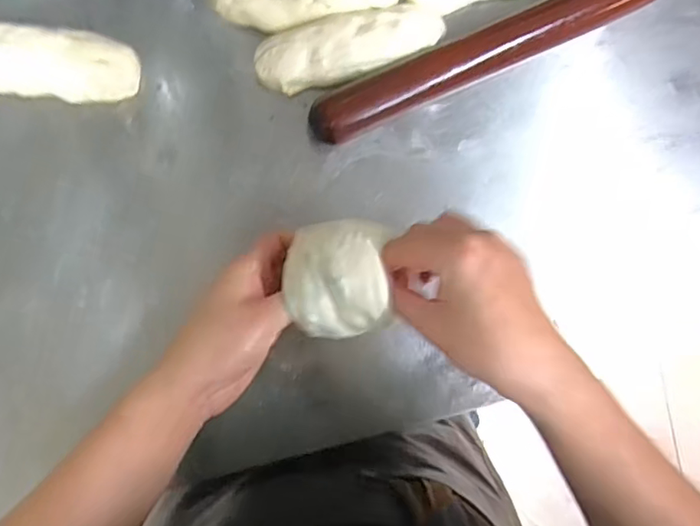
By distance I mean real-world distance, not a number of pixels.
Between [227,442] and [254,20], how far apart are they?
0.485m

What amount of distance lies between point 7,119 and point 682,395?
5.283ft

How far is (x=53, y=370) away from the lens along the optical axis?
0.437 m

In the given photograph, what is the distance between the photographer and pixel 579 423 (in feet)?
0.945

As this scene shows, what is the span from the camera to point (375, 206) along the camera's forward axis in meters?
0.477

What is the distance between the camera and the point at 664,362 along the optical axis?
151.8 centimetres

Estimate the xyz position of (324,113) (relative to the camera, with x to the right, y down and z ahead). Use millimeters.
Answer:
(-20, -118, 436)

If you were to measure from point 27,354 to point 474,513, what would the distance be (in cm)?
35.9

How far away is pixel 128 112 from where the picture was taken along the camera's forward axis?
17.62 inches

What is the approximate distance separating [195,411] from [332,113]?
0.792 feet

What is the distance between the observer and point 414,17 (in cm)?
44.5

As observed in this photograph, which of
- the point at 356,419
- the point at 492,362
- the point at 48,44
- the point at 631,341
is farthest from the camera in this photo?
the point at 631,341

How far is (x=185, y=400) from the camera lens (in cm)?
33.2

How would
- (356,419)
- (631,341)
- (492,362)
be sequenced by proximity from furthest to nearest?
(631,341)
(356,419)
(492,362)

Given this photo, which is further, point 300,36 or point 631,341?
point 631,341

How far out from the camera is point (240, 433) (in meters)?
0.695

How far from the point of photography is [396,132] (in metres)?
0.472

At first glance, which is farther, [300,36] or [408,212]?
[408,212]

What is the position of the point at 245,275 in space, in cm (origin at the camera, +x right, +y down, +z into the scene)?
(-6.8, 0.8, 36.4)

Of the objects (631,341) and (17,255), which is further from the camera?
(631,341)

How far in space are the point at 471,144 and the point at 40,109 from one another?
35.3 cm

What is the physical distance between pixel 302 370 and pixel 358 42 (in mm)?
434

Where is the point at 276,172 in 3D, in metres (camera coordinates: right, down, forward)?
(-0.061, -0.076, 0.464)
